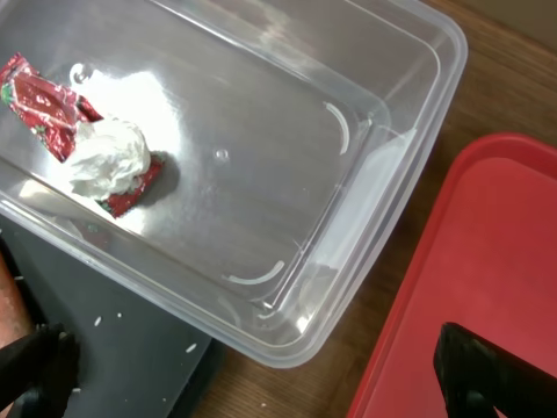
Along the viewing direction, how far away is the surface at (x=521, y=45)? 0.312 meters
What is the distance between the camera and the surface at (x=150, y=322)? 0.250 meters
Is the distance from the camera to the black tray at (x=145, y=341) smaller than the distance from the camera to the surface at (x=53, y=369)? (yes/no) no
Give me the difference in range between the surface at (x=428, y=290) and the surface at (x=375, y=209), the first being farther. 0.091 meters
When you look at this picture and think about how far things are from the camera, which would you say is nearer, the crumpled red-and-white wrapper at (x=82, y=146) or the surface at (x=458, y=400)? the surface at (x=458, y=400)
